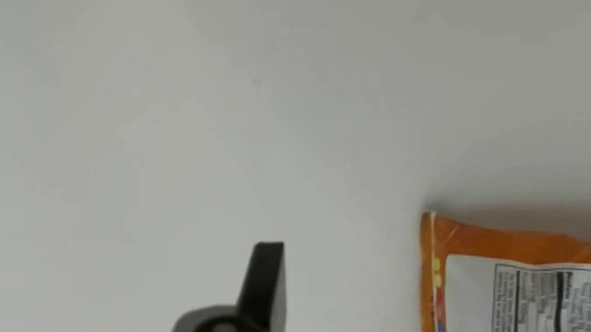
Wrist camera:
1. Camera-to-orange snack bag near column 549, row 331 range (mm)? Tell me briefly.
Roughly 241 mm from the viewpoint.
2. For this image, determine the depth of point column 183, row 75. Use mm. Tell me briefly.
Roughly 301 mm.
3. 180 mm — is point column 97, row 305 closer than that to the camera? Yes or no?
no
